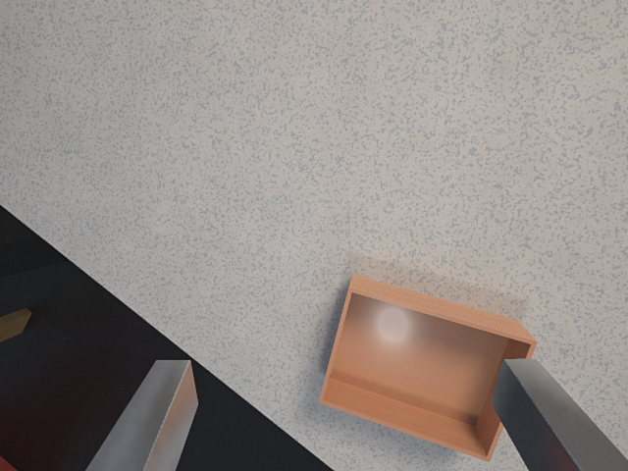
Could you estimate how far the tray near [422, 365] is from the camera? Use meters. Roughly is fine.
0.36 m

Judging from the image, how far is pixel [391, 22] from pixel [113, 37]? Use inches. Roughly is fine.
11 in

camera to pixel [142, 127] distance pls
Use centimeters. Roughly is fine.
38 cm

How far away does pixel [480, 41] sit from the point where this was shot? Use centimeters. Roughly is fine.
30 cm

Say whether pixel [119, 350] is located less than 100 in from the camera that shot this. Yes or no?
yes

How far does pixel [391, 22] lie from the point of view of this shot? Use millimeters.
314 mm

